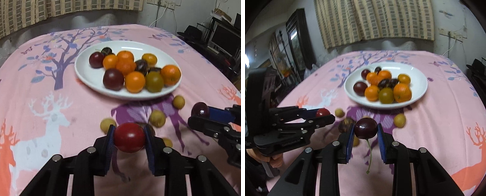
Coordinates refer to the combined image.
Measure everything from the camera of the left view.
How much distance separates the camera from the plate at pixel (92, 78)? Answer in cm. 24.8 cm
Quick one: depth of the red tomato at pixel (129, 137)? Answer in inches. 3.8 in
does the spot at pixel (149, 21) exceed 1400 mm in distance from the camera no
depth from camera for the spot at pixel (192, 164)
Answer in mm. 58 mm
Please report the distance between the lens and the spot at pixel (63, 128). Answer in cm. 17.0 cm
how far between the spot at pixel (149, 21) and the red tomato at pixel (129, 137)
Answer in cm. 122.5 cm
